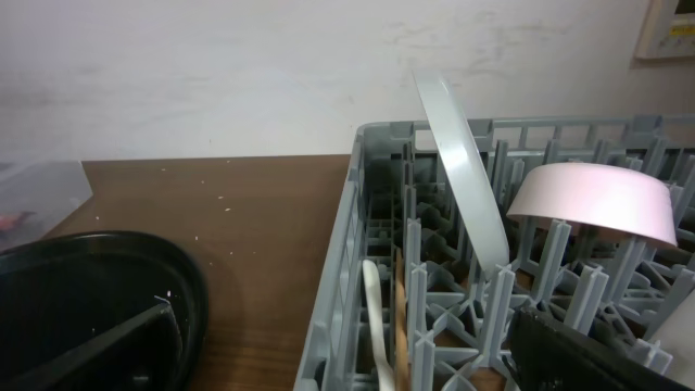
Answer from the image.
The grey rack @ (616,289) is positioned to the gripper's right.
Along the gripper's pointing direction, the grey rack lies ahead of the fingertips by 0.151 m.
